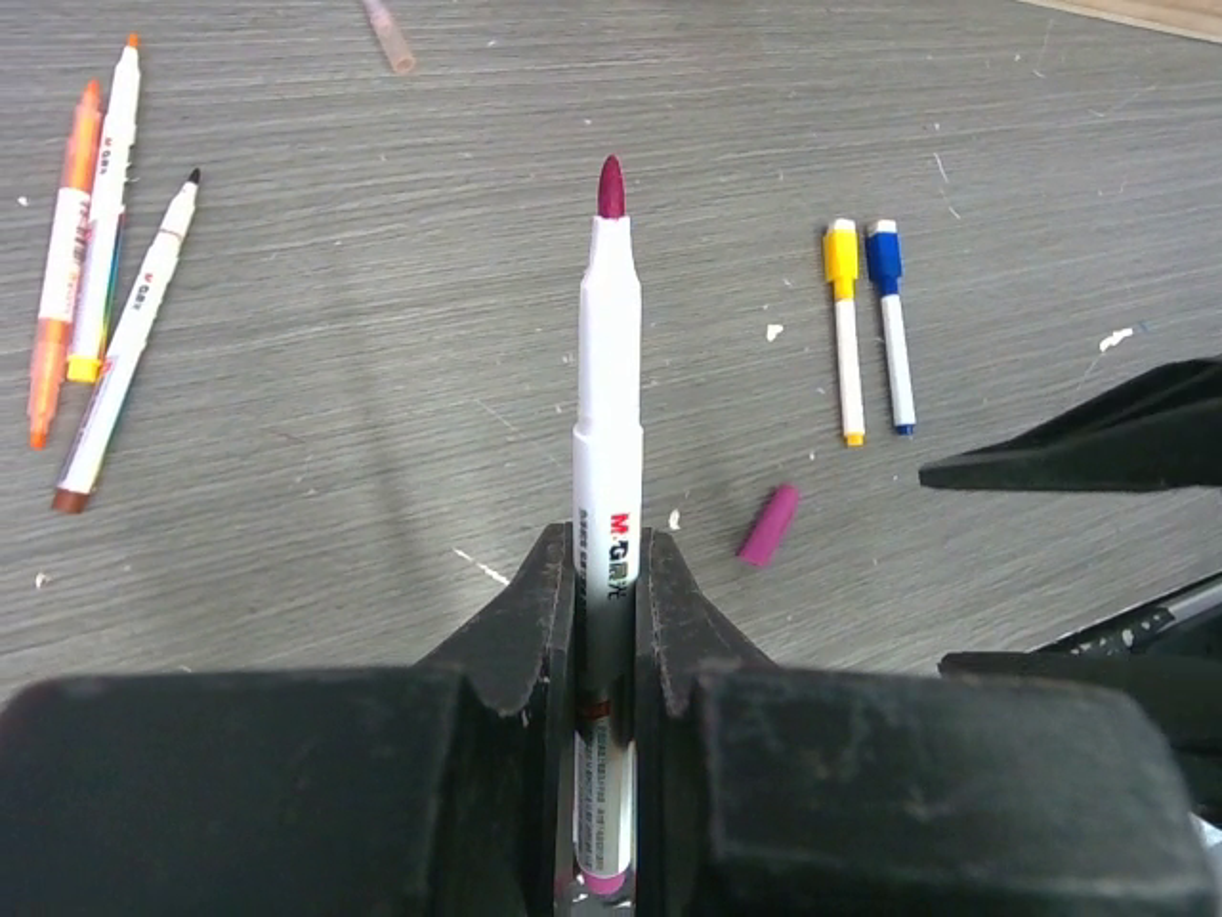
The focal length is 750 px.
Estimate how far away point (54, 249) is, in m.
0.261
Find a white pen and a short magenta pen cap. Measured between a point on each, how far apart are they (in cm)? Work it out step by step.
White pen: pixel (128, 342), depth ≈ 26.4 cm
Short magenta pen cap: pixel (770, 530), depth ≈ 33.9 cm
Offset across the image ≈ 25.4 cm
Depth offset = 33.9 - 26.4 = 7.5 cm
Total distance = √(offset across the image² + depth offset²) = √(25.4² + 7.5²) = 26.5 cm
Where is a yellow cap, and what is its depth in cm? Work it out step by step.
Pixel: (842, 234)
Opposite edges: (842, 218), (842, 298)
Apparent size = 298 - 218 = 80 px
Real size ≈ 4.0 cm
Distance from the camera = focal length · real size / apparent size = 750 · 4.0 / 80 = 37.5 cm
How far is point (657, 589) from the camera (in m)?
0.110
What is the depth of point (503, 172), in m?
0.328
